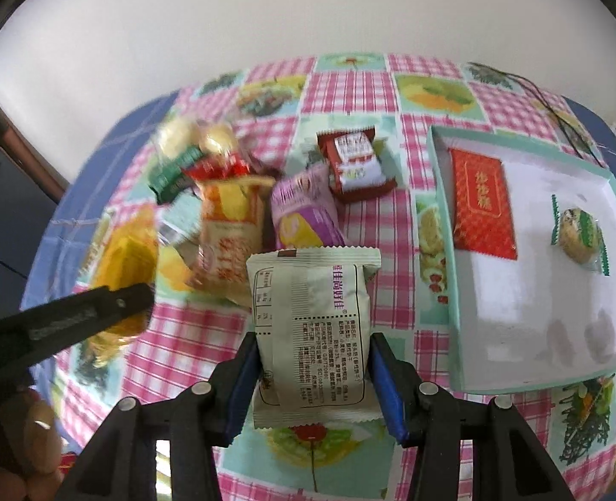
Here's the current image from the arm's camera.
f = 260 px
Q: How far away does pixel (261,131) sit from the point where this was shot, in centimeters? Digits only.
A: 30.5
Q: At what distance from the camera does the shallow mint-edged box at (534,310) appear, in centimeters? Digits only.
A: 14.4
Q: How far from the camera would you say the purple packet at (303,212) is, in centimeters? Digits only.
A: 18.0
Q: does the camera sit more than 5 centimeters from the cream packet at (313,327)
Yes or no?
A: yes
